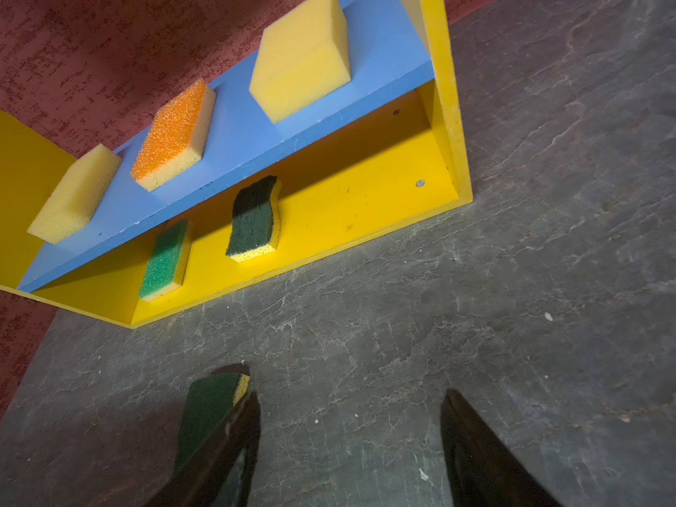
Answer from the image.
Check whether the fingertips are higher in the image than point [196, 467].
Yes.
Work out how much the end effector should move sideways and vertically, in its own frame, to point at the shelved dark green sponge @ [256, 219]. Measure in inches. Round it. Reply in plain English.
To center the shelved dark green sponge @ [256, 219] on the tool axis, the gripper moves 5 inches to the left and 2 inches down.
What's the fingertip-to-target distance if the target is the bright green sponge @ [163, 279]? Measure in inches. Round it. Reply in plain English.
Right now, the bright green sponge @ [163, 279] is 16 inches from the gripper tips.
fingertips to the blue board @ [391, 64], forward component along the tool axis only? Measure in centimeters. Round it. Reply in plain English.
In the gripper's forward direction, the gap from the tips to the blue board @ [391, 64] measures 16 centimeters.
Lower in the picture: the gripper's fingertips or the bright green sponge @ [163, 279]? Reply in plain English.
The gripper's fingertips are lower in the picture.
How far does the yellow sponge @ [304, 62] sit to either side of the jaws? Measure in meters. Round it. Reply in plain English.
Measured left/right from the fingertips, the yellow sponge @ [304, 62] sits 0.03 meters to the left.
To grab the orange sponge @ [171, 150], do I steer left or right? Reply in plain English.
To bring the tool in line with the orange sponge @ [171, 150], nudge it left.
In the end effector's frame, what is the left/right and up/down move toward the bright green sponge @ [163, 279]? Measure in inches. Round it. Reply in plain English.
To line the gripper up with the bright green sponge @ [163, 279] in its own frame, it should move 10 inches to the left and 5 inches down.
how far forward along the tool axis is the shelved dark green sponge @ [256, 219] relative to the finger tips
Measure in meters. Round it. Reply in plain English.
To be level with the shelved dark green sponge @ [256, 219], the gripper must still advance 0.28 meters.
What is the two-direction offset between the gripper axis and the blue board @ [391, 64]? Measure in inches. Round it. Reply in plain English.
To line the gripper up with the blue board @ [391, 64] in its own frame, it should move 1 inch to the right and 4 inches up.
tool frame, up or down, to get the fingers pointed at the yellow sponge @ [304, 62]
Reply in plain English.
To aim directly at the yellow sponge @ [304, 62], the end effector must shift, in its own frame, up.
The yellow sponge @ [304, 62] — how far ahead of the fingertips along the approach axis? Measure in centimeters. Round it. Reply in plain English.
Projected onto the approach axis, the distance from the fingertips to the yellow sponge @ [304, 62] comes to 17 centimeters.
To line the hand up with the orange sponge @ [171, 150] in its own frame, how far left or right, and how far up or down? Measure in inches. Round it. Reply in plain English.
To line the gripper up with the orange sponge @ [171, 150] in its own frame, it should move 6 inches to the left and 2 inches up.
